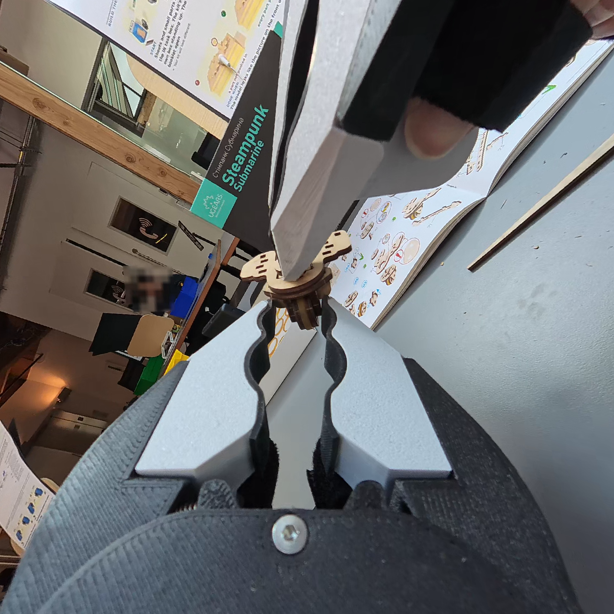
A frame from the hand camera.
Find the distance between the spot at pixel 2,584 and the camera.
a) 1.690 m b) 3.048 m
b
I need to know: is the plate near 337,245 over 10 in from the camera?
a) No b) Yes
a
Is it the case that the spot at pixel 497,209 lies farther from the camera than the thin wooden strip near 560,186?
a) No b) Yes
b
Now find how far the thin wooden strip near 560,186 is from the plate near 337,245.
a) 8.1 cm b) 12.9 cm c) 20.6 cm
b
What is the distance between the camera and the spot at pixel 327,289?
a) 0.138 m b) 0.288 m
a
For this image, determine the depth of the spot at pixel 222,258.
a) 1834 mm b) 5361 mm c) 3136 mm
a
